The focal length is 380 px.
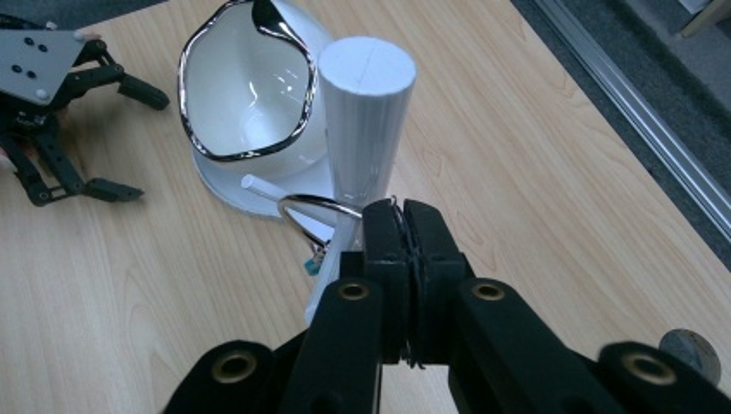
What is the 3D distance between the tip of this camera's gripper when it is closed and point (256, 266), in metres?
0.236

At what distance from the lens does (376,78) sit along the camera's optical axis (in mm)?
74

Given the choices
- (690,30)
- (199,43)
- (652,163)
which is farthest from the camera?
(690,30)

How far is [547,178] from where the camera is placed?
0.357 m

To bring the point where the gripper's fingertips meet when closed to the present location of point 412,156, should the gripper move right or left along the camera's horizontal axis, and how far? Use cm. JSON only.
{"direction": "right", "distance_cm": 3.7}

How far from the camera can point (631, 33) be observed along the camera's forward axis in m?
1.215

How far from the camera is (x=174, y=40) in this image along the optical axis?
396 millimetres

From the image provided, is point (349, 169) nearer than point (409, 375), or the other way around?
point (349, 169)

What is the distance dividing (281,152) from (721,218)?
1.271 meters

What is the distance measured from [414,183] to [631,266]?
207 millimetres

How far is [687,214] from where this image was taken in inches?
40.07

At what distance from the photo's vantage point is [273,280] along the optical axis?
317mm

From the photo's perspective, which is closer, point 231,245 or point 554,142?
point 231,245

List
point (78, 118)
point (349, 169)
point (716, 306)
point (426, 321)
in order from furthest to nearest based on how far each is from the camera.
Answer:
point (78, 118), point (716, 306), point (349, 169), point (426, 321)

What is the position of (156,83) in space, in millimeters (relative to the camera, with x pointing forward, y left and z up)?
(378, 212, 125)

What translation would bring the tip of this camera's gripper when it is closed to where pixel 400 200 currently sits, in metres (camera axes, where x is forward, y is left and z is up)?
(0.233, -0.024, 0.012)

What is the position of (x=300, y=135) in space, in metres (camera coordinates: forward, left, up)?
(0.259, 0.044, 0.049)

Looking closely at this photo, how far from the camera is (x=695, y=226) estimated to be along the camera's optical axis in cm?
100.8

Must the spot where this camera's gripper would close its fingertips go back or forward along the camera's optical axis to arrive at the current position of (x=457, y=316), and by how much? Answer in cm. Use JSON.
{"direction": "back", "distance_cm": 3.9}

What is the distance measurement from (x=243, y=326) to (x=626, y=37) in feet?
4.810

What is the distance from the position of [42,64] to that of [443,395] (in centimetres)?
36.8

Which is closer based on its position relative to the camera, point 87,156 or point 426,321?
point 426,321

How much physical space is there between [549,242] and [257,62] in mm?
301

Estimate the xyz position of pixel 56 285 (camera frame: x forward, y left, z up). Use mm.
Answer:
(309, 257, -66)

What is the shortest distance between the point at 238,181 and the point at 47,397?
0.215 metres

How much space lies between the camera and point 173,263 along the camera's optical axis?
31.9 centimetres

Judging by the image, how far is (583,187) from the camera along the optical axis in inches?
14.00
